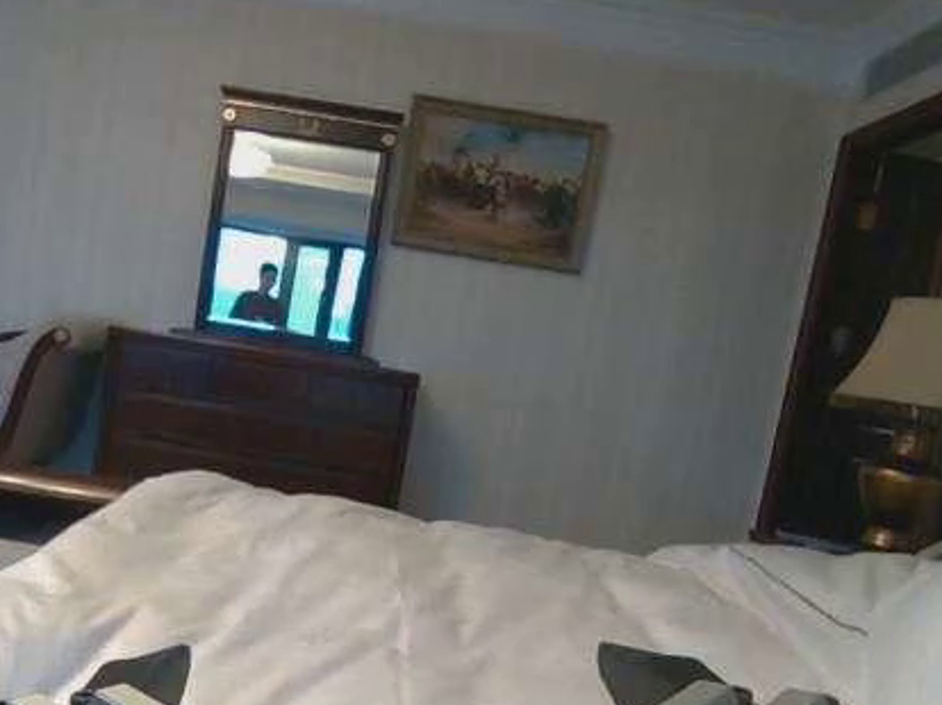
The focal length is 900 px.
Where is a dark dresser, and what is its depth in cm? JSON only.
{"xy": [260, 412], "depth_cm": 333.7}
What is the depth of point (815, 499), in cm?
355.1
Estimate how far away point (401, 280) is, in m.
3.74
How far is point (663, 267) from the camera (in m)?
3.72
